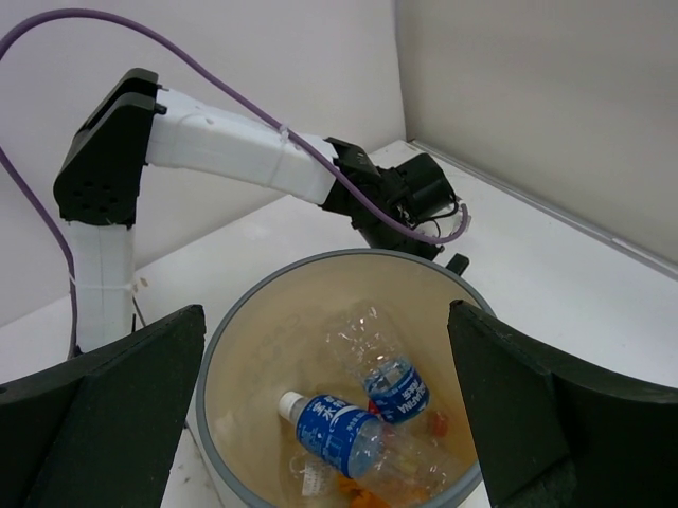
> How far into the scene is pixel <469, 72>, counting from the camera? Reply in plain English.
33.0 inches.
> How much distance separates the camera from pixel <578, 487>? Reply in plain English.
2.7 inches, roughly.
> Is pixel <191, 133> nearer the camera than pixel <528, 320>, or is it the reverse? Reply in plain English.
Pixel <191, 133> is the nearer one.
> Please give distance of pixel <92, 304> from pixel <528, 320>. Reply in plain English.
Roughly 22.3 inches in a straight line.
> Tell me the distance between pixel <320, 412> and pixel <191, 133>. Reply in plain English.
My estimate is 11.4 inches.
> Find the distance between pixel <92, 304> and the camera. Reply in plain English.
Maybe 17.7 inches.
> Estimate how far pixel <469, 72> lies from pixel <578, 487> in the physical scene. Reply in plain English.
About 35.4 inches apart.
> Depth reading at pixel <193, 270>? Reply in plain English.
Close to 31.1 inches.
